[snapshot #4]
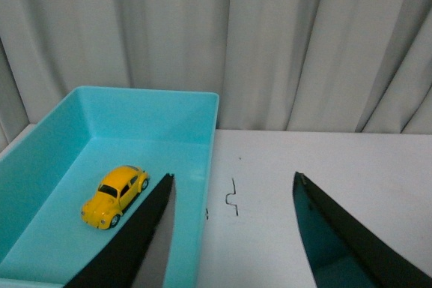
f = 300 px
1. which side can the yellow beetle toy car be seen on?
left
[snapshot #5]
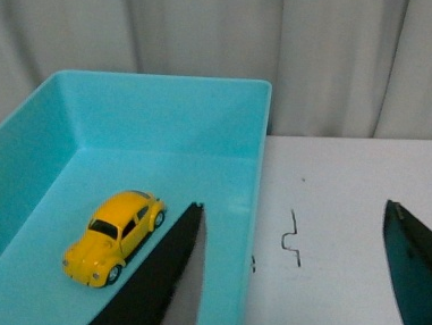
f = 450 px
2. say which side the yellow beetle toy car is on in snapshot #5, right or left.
left
